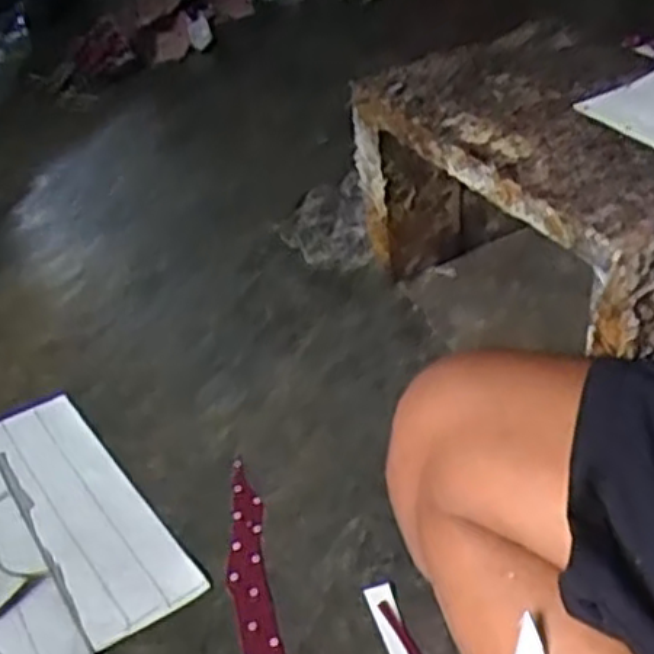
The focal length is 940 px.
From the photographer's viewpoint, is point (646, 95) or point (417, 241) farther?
point (417, 241)

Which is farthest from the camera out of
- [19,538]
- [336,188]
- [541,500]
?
[336,188]

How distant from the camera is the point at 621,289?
1.786ft

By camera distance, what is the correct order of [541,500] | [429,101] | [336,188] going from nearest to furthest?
[541,500] → [429,101] → [336,188]

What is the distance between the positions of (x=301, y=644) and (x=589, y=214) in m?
0.31

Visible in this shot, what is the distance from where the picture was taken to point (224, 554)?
1.975 feet

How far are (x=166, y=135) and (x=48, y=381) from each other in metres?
0.45

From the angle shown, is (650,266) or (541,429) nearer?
(541,429)

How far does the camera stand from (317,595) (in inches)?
22.30

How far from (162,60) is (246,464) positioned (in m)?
0.85

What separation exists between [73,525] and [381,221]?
345mm

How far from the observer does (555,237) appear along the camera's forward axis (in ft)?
1.90

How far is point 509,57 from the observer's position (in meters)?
0.75

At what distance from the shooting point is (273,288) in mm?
833

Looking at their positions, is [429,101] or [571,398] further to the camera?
[429,101]

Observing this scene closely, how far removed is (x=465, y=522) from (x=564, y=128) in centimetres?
31.3

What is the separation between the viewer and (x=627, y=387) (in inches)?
17.68

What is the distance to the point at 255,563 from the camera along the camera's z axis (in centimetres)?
59.0

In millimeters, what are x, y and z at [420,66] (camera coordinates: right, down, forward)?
(74, -204, 757)

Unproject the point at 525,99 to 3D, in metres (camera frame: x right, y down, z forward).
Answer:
(0.143, -0.163, 0.689)

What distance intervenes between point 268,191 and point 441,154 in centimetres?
37.3

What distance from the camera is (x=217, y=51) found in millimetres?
1319

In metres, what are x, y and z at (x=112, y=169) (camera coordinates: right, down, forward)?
(-0.239, -0.175, 1.079)
